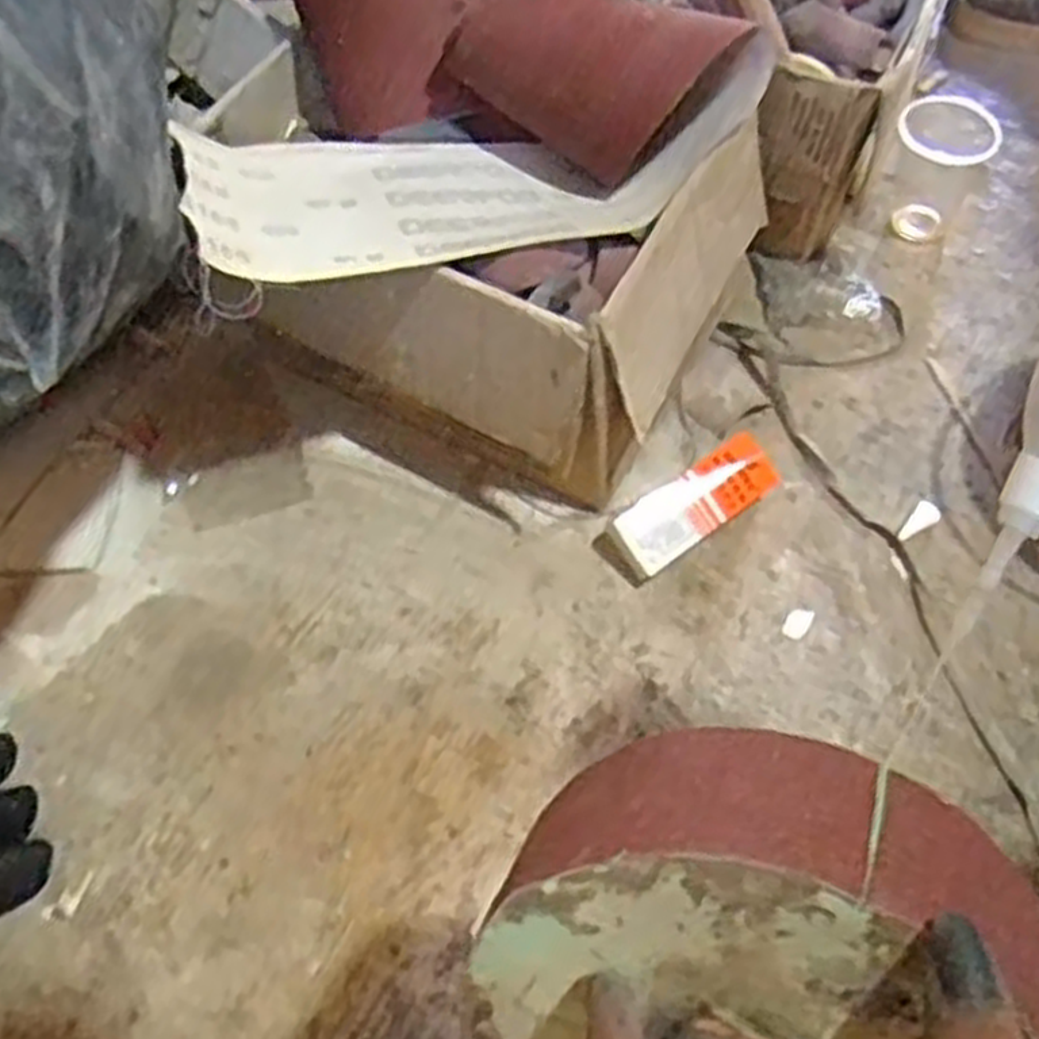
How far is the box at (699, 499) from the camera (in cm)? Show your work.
Endpoints: (611, 563), (765, 451)
True size ~ 11.5 cm
Apparent size = sqrt((765 - 611)**2 + (563 - 451)**2) = 190 px
Focal length ~ 1060 px
Depth = focal length * true size / apparent size = 1060 * 11.5 / 190 = 64.2 cm
